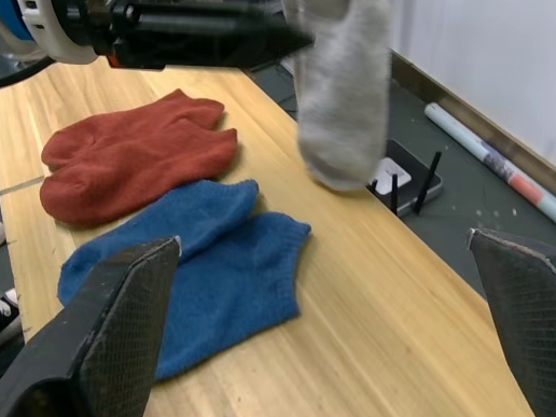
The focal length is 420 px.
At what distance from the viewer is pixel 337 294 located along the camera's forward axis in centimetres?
31.7

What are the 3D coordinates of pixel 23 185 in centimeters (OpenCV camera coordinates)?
(-26.1, -2.3, 43.4)

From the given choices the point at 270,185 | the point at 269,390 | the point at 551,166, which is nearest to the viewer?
the point at 269,390

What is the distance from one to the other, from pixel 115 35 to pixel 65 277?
23.3 cm

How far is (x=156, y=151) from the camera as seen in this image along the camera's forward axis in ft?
1.392

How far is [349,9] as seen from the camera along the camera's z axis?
0.280m

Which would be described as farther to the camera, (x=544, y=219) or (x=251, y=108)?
(x=544, y=219)

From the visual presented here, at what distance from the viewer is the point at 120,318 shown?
0.070m

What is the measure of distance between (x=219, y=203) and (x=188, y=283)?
3.27 inches

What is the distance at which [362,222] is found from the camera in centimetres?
35.5

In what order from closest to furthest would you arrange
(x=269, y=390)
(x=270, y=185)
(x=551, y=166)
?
(x=269, y=390), (x=270, y=185), (x=551, y=166)

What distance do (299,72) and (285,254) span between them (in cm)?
14.5

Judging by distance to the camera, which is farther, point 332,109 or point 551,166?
point 551,166

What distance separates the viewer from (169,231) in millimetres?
364

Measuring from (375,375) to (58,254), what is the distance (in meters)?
0.278

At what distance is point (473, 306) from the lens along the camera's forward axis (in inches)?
11.49

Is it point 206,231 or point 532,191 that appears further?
point 532,191

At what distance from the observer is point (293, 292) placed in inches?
12.19

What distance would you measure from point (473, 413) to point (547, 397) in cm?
21.3

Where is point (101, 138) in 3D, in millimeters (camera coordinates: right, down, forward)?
(-183, -73, 438)

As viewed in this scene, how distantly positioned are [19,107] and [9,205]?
7.23 inches

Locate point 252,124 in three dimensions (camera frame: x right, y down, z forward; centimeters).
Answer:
(-2.8, -9.3, 46.2)

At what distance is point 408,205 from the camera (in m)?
1.043
